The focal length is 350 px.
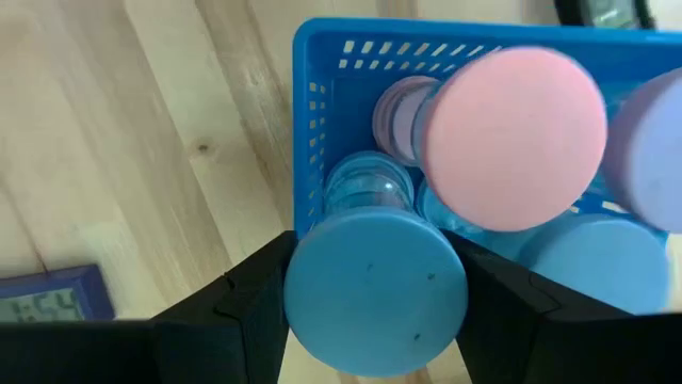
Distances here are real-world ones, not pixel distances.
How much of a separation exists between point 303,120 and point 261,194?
0.240ft

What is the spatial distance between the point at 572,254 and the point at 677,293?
0.204 m

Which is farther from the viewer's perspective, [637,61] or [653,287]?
[637,61]

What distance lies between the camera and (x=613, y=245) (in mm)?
89

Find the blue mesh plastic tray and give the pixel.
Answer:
(319, 127)

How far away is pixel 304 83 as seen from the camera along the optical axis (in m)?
0.119

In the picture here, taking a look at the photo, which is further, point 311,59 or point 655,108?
point 311,59

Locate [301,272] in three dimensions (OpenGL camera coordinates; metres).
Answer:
(-0.009, -0.019, -0.079)

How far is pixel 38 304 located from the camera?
17.7 centimetres

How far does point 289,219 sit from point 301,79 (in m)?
0.089

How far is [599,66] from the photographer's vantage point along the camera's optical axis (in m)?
0.137

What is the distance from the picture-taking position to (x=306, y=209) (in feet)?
0.420

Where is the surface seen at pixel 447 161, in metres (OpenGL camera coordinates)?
(0.025, 0.007, -0.081)

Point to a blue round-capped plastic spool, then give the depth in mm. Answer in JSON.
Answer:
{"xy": [375, 288], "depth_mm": 80}

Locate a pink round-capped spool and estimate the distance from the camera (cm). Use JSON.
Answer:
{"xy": [512, 139], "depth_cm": 8.1}

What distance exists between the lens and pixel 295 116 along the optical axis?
122 mm

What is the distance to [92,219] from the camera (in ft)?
0.594

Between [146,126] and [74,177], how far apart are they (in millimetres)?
47

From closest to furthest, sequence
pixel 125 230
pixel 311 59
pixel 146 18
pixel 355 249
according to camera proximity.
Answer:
pixel 355 249, pixel 311 59, pixel 146 18, pixel 125 230

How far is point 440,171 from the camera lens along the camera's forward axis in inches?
3.22
